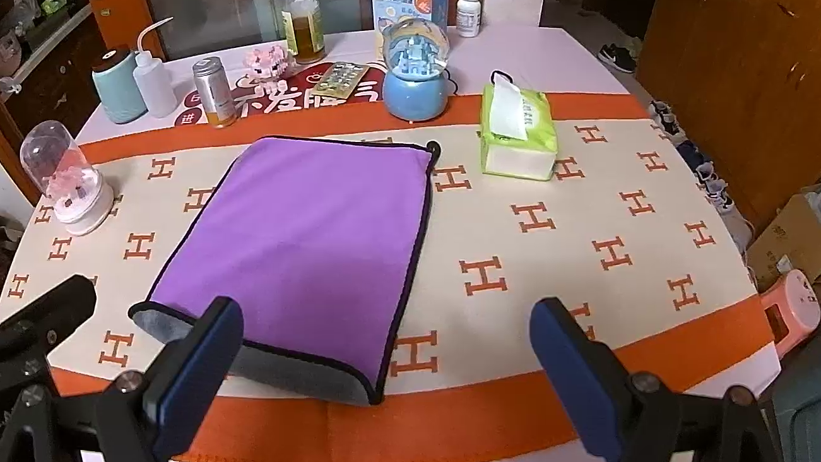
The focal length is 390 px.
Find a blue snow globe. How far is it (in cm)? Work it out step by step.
Position in the image: (414, 50)
Edges: (387, 69), (445, 69)
Apparent size = 445 - 387 = 58 px
Real size ~ 8.6 cm
Depth = focal length * real size / apparent size = 390 * 8.6 / 58 = 57.8 cm
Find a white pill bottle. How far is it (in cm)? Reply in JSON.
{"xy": [467, 10], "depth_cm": 74.2}
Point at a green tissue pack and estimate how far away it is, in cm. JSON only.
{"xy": [516, 121], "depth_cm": 49.0}
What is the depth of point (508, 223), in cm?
45.7
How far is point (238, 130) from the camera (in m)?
0.59
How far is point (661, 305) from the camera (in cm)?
36.3
